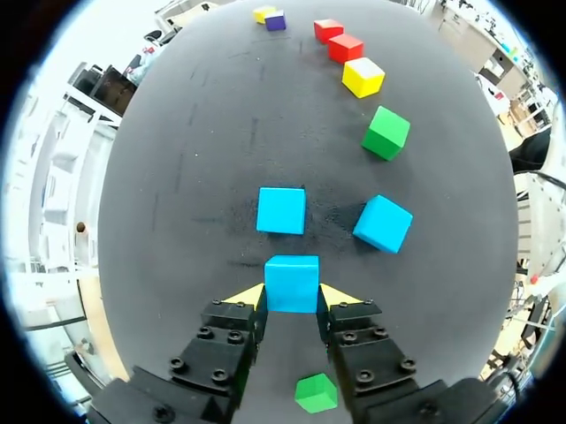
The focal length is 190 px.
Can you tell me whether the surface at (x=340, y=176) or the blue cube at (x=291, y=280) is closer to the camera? the blue cube at (x=291, y=280)
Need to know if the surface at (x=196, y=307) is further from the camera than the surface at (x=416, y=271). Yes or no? yes
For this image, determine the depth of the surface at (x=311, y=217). 152 mm
